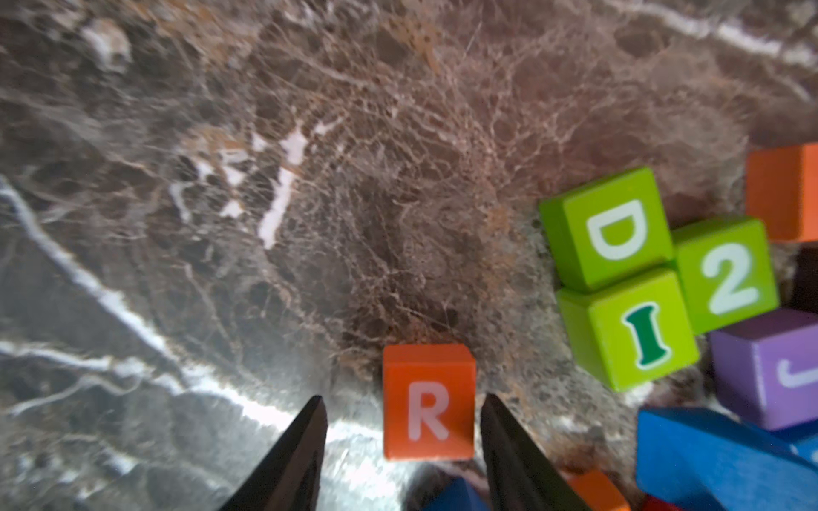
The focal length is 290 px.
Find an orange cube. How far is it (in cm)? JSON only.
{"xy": [430, 373], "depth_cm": 8.9}
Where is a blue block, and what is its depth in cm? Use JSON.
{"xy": [708, 465], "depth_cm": 9.6}
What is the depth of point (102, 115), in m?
0.095
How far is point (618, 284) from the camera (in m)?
0.089
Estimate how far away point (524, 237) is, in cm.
10.3
